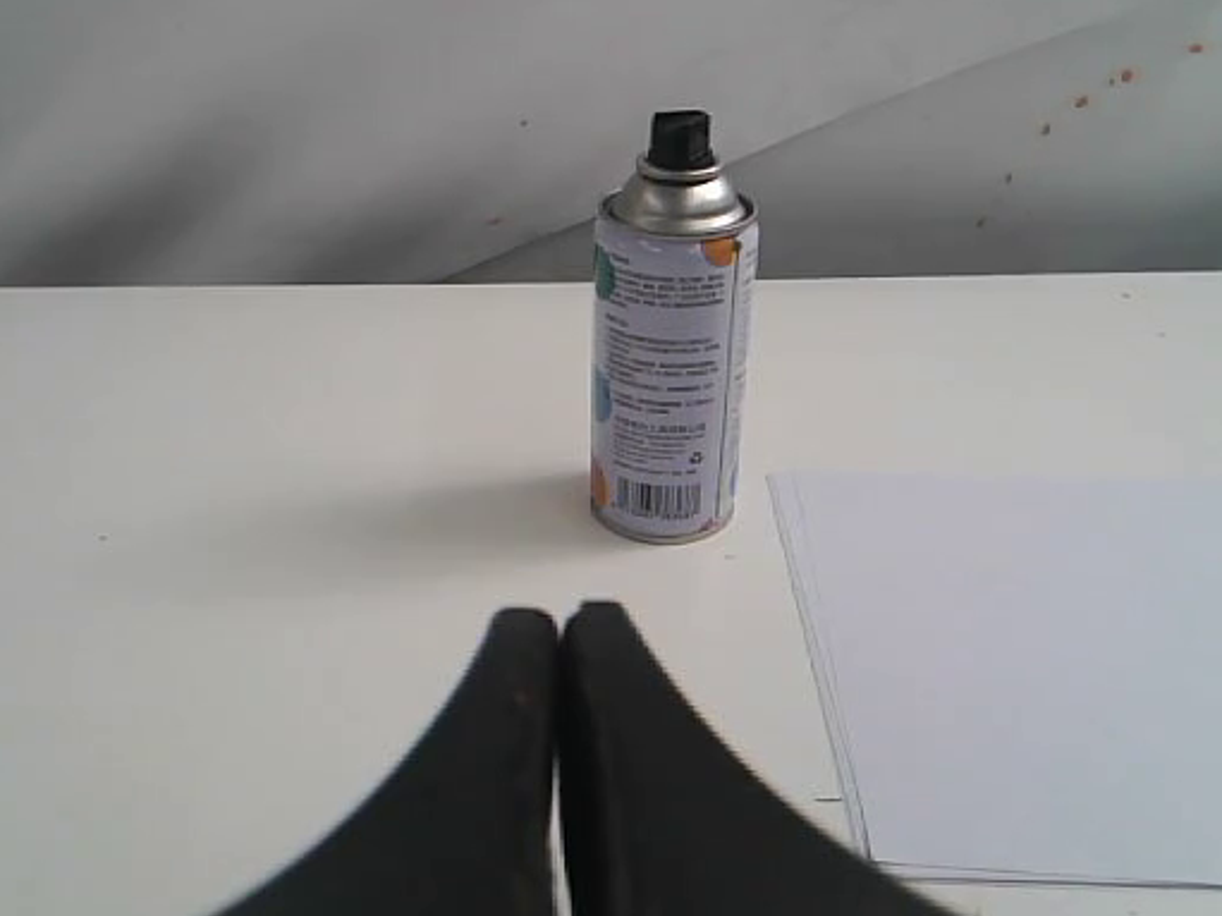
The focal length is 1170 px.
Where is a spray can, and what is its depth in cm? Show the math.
Pixel: (673, 355)
Endpoints: (670, 544), (678, 111)
Apparent size = √((678 - 670)² + (544 - 111)²) = 433 px
Actual size ≈ 16.6 cm
Depth = focal length · actual size / apparent size = 1170 · 16.6 / 433 = 44.9 cm
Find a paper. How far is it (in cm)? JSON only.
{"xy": [1067, 668], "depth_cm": 40.1}
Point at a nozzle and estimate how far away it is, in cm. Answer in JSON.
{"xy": [677, 137], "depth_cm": 41.7}
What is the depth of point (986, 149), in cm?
77.0
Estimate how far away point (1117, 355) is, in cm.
60.2
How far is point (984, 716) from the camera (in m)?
0.382
